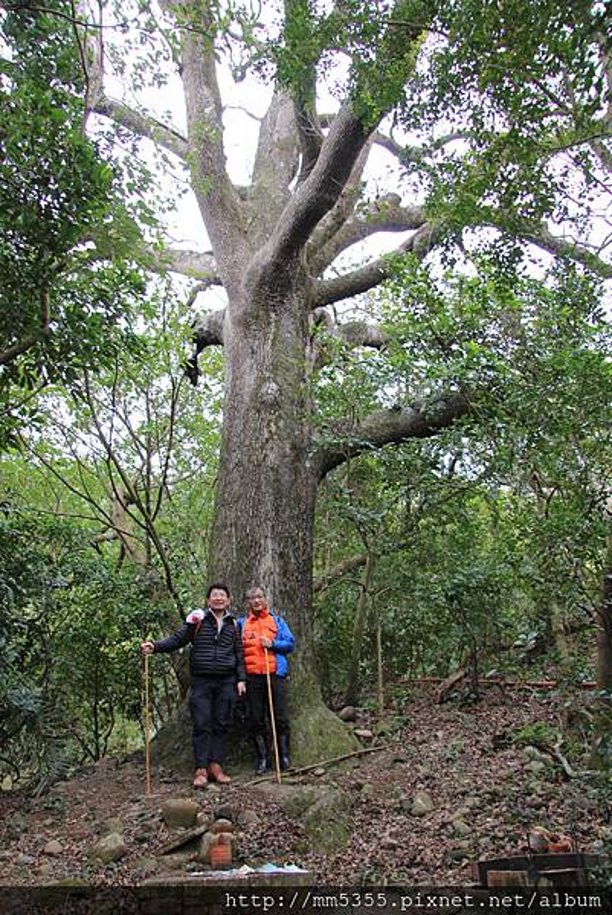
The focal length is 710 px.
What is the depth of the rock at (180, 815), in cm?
426.6
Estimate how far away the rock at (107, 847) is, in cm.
396.3
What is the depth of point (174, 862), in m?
3.752
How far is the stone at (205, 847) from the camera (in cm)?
377.9
